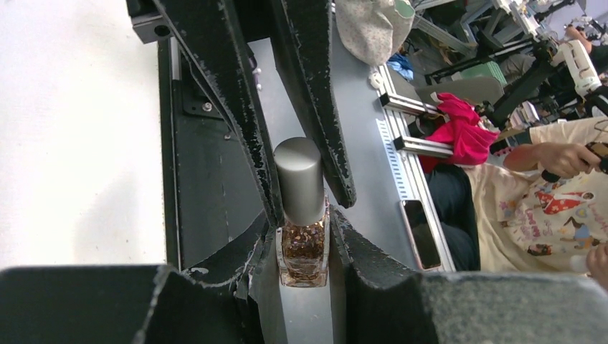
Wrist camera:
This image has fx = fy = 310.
If someone slid the phone at (412, 208) over to the cap at (296, 152), would it travel up or down in the frame? -> up
Does the bottle at (302, 236) need to move down or up in the image so that it reaches the cap at (296, 152)? -> up
The cap at (296, 152) stays where it is. Does the phone at (412, 208) need to be moved left or right to reach it? -> left
right or left: where does the phone at (412, 208) have to go to get to the bottle at (302, 236)? -> left
Taking the cap at (296, 152) as the reference, is the phone at (412, 208) farther or closer from the camera's point of view? -> farther
Judging by depth from the camera, is the bottle at (302, 236) farther or closer than the phone at (412, 208)? -> closer
